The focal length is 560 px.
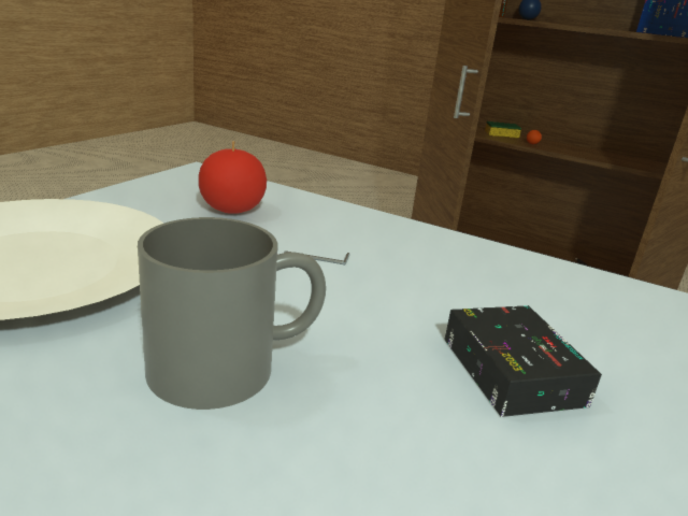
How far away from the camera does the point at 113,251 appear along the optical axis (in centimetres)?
50.8

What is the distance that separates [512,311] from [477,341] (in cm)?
5.9

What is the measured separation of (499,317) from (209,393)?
21.5 centimetres

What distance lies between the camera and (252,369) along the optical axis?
34.2 centimetres

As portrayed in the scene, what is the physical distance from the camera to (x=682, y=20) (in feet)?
4.37

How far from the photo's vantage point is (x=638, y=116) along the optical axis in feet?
5.04

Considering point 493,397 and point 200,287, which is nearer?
point 200,287

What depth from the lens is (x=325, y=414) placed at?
0.34 meters

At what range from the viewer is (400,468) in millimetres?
310

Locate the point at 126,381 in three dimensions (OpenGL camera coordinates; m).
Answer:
(-0.137, -0.078, -0.354)

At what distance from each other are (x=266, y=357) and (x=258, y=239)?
0.08m

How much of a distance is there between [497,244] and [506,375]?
297 millimetres

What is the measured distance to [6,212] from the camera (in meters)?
0.54

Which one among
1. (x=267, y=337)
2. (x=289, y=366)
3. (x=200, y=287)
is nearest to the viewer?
(x=200, y=287)

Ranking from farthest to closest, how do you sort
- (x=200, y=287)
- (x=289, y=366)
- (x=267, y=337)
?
1. (x=289, y=366)
2. (x=267, y=337)
3. (x=200, y=287)

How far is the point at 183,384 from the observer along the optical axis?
0.33 metres

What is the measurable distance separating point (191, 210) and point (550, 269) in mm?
392

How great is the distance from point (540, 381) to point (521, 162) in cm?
148.8

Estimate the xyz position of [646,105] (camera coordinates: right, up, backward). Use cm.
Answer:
(81.7, 41.1, -151.6)

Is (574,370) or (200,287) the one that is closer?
(200,287)

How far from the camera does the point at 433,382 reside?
38.4 cm

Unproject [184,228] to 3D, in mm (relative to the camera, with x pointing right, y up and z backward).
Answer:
(-103, 19, -363)
